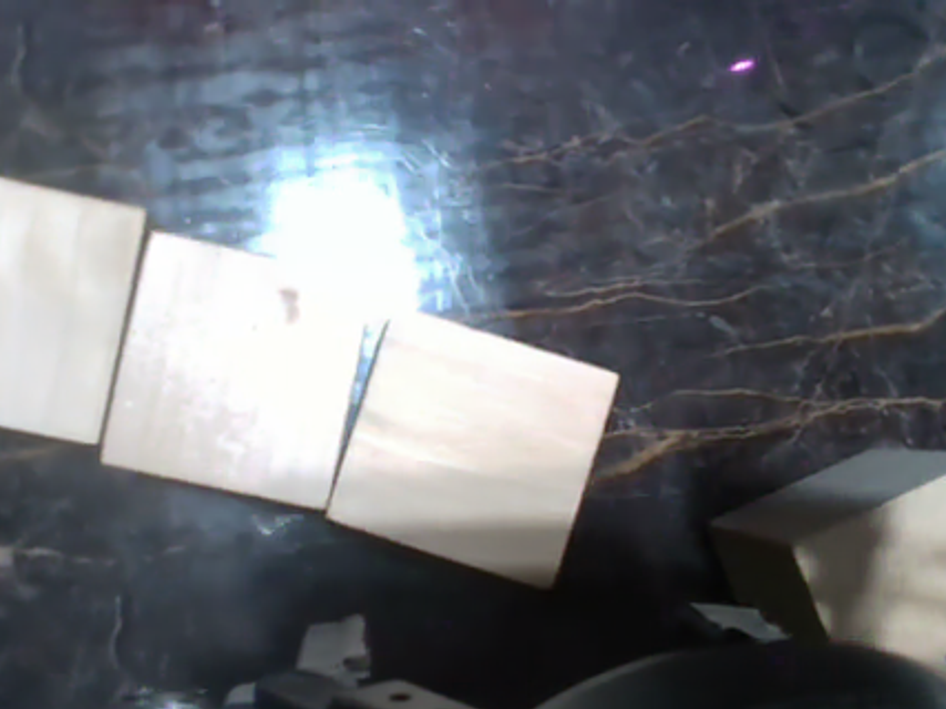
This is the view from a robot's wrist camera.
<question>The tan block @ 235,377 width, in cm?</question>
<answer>4.7 cm.</answer>
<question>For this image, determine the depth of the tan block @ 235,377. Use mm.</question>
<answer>209 mm.</answer>
